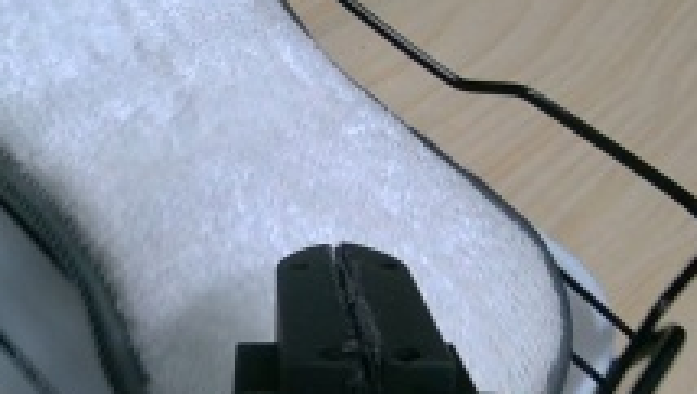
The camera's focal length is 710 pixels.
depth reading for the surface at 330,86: 0.163 m.
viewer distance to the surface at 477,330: 0.125 m.
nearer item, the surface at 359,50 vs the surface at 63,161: The surface at 63,161.
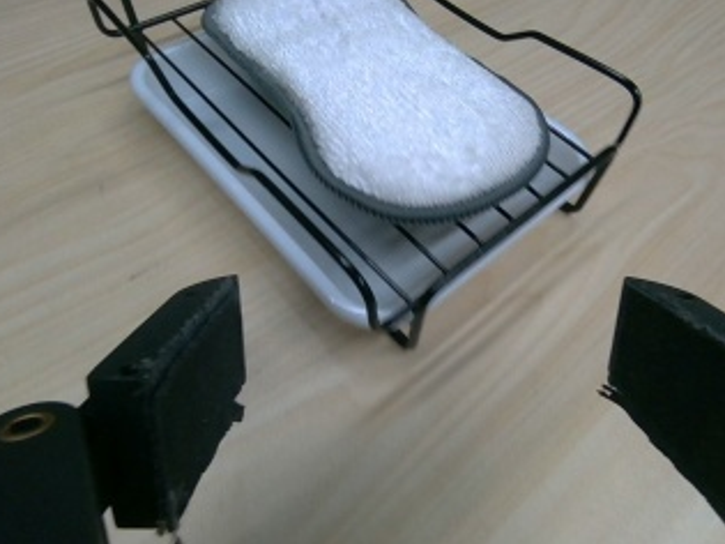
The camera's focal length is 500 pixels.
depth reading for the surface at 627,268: 0.215 m.
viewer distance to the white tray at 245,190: 0.202 m.
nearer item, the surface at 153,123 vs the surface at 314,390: The surface at 314,390.
